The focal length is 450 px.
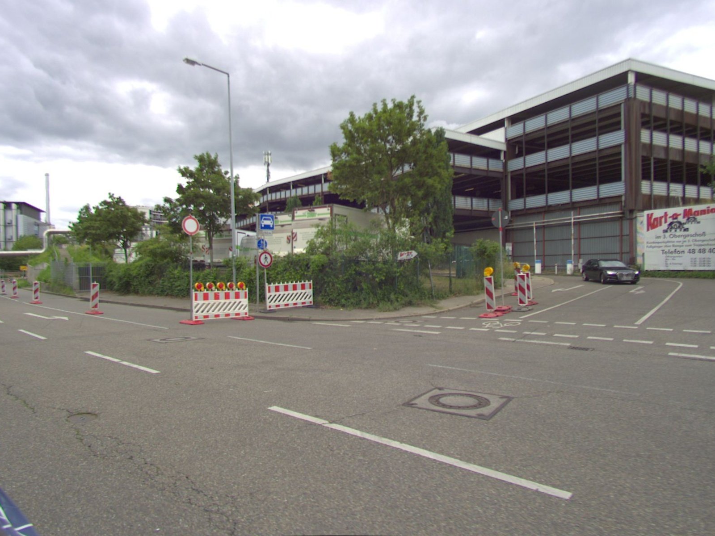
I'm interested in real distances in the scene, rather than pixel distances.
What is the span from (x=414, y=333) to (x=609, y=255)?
1339 inches

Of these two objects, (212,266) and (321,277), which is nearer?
(321,277)

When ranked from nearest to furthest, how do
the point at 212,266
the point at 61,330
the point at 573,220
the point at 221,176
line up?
the point at 61,330
the point at 221,176
the point at 212,266
the point at 573,220

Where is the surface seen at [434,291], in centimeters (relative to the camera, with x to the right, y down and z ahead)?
(313, 92, 1845)

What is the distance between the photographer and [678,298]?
17.4 metres

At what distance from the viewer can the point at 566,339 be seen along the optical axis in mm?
9640

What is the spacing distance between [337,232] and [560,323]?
31.8 feet

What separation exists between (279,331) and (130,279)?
24.4 metres

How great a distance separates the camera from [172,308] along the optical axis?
1987cm

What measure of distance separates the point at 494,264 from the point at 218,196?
48.8 feet

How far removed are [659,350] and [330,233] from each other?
1436 cm

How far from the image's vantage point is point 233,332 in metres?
11.1

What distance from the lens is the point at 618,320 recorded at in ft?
40.4

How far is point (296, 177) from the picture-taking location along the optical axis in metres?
72.9

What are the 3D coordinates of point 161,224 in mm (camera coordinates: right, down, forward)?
(-13459, -2896, 29975)

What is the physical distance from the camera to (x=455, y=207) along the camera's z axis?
3948cm

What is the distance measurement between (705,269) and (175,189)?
3516cm

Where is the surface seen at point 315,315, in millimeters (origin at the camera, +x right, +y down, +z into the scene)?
(-1448, 1560, 15016)

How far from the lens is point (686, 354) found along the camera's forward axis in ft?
26.0

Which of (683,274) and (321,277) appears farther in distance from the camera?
(683,274)

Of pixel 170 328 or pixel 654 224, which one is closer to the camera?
pixel 170 328

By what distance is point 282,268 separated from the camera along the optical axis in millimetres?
19673

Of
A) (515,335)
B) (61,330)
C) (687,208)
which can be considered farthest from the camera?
(687,208)
